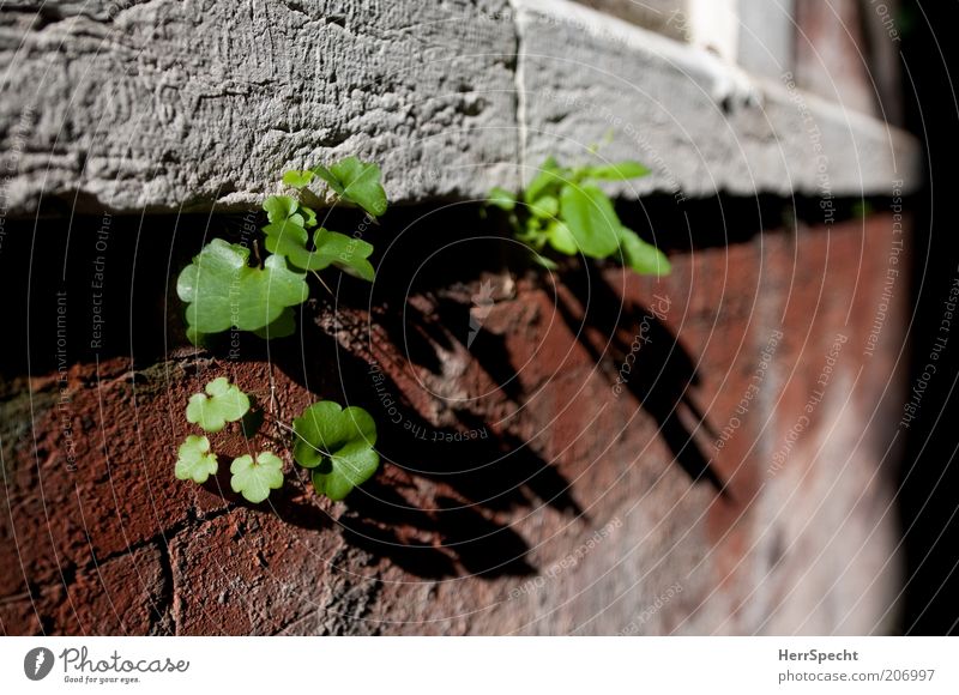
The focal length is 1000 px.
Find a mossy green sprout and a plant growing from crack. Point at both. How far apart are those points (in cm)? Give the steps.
Mossy green sprout: at (578, 215), depth ≈ 31.5 cm
Plant growing from crack: at (273, 318), depth ≈ 24.3 cm
Offset across the image ≈ 8.8 cm
Depth offset = 31.5 - 24.3 = 7.2 cm
Total distance = √(offset across the image² + depth offset²) = √(8.8² + 7.2²) = 11.4 cm
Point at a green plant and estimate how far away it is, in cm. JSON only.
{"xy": [289, 260], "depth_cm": 25.1}
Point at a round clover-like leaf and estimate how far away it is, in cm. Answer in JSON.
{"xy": [236, 290], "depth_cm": 24.6}
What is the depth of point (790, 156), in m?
0.453
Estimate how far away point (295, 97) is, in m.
0.265
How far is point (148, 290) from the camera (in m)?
0.250
